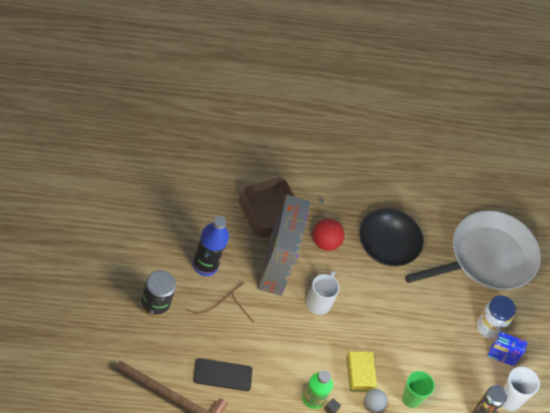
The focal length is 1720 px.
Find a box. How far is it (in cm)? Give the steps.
Location: (507, 348)
Endpoints: (492, 343), (522, 354)
Apparent span = sqrt((522 - 492)**2 + (354 - 343)**2) = 32 px
Real span ~ 8.1 cm
Depth = focal length * real span / apparent span = 1720 * 8.1 / 32 = 435.4 cm
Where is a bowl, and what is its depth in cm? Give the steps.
Location: (391, 237)
Endpoints: (359, 237), (423, 237)
Apparent span = 423 - 359 = 64 px
Real span ~ 16.8 cm
Depth = focal length * real span / apparent span = 1720 * 16.8 / 64 = 451.5 cm
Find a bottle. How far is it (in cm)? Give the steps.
Location: (317, 390)
Endpoints: (308, 384), (328, 394)
Apparent span = sqrt((328 - 308)**2 + (394 - 384)**2) = 22 px
Real span ~ 5.4 cm
Depth = focal length * real span / apparent span = 1720 * 5.4 / 22 = 422.2 cm
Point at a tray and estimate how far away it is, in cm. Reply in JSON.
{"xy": [264, 204], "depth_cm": 450.4}
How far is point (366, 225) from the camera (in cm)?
450.8
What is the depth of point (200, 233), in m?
4.422
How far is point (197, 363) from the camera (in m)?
4.214
